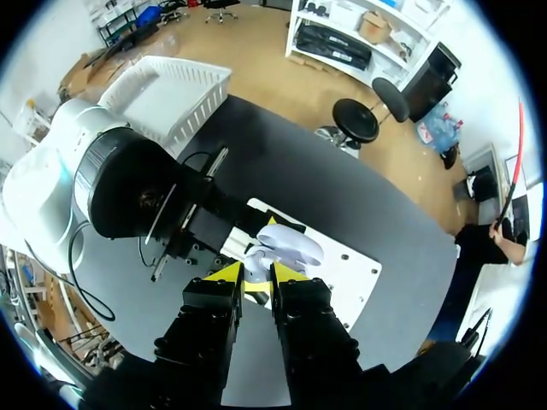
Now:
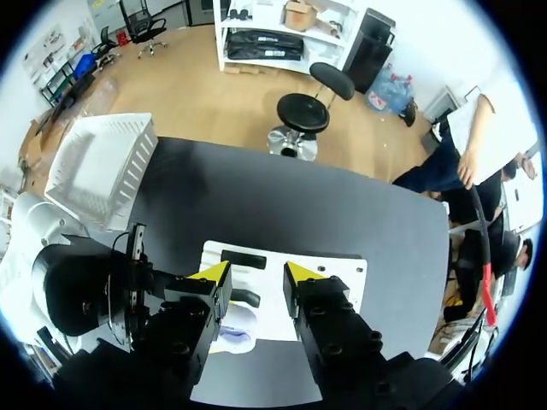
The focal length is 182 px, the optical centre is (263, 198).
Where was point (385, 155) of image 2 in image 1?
[417, 188]
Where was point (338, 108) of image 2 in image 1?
[388, 128]
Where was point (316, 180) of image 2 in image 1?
[361, 179]
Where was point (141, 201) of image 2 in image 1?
[194, 146]
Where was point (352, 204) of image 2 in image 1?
[385, 211]
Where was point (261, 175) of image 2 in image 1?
[317, 157]
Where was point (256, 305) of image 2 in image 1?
hidden
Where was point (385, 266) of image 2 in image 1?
[394, 278]
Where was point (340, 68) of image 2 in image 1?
[400, 90]
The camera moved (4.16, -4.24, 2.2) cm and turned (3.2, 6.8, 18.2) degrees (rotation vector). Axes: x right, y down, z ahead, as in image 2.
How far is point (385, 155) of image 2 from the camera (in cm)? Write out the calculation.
Match in image 1: (417, 188)
Lens distortion: too large to triangulate
Depth ≈ 132.9 cm
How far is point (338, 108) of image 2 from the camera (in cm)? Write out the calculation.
Match in image 1: (388, 128)
Lens distortion: too large to triangulate
Depth ≈ 144.4 cm
